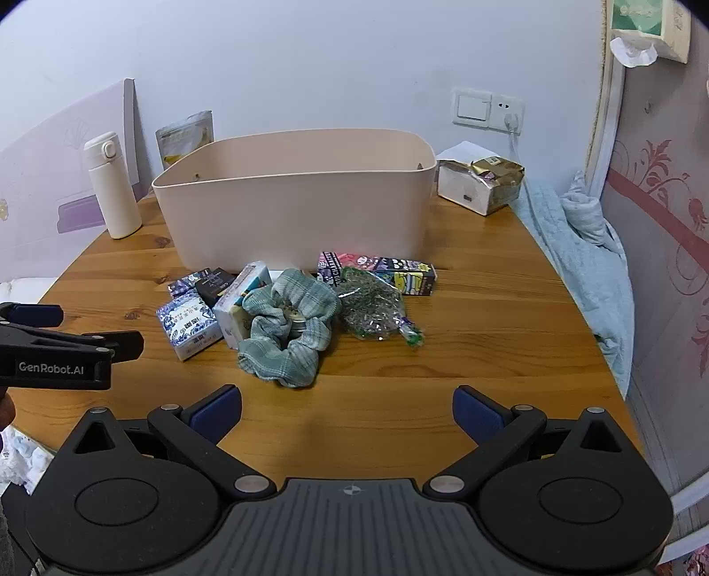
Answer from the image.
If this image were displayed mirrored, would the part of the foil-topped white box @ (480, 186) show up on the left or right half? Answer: left
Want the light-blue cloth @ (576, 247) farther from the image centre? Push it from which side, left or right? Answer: left
